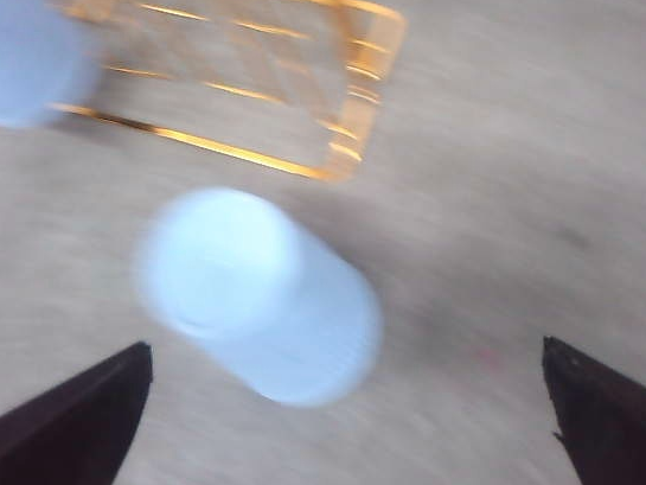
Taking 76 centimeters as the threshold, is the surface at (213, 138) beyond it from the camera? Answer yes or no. no
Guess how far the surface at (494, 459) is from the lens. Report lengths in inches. About 9.9 inches.
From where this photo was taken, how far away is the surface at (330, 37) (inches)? Close to 14.2 inches.
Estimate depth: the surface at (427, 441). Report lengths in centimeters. It's about 26.2 centimeters away.
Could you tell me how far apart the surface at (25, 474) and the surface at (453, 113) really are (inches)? I'd say 11.5 inches.
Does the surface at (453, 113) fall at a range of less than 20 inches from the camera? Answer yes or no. yes
